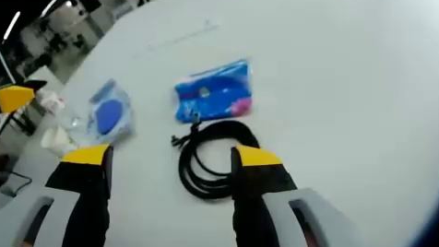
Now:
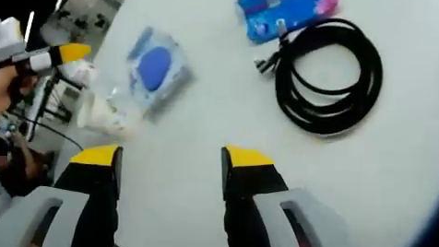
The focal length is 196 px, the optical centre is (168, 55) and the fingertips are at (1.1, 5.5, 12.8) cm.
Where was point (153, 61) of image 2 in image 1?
[109, 110]
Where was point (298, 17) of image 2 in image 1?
[216, 110]
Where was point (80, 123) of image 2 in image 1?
[44, 144]
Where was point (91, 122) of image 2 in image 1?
[53, 146]
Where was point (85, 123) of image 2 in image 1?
[48, 145]
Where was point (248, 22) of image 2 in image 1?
[180, 104]
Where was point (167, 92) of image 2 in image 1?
[112, 139]
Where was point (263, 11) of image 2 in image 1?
[193, 98]
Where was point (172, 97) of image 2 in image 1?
[115, 144]
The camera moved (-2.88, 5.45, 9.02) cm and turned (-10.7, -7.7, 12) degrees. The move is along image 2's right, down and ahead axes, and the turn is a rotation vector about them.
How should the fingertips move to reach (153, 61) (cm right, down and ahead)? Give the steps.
Match in image 1: (109, 110)
Lens distortion: too large to triangulate
Depth by eye ≈ 36.8 cm
Right of the camera = (x - centre x) · depth / focal length = (153 - 168) · 36.8 / 196 = -2.8 cm
Down from the camera = (y - centre y) · depth / focal length = (61 - 55) · 36.8 / 196 = 1.1 cm
Offset = (right, down, depth) - fingertips = (-2.8, 1.1, 36.8) - (1.1, 5.5, 12.8) = (-3.9, -4.4, 24.0) cm
Between the fingers? no
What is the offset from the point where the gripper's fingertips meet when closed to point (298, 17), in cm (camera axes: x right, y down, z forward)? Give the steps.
Match in image 1: (216, 110)
Lens distortion: too large to triangulate
Depth by eye ≈ 18.3 cm
Right of the camera ≈ 14.7 cm
Down from the camera ≈ -4.4 cm
Offset = (right, down, depth) - fingertips = (14.7, -4.4, 18.3) - (1.1, 5.5, 12.8) = (13.6, -9.9, 5.5) cm
Between the fingers? no
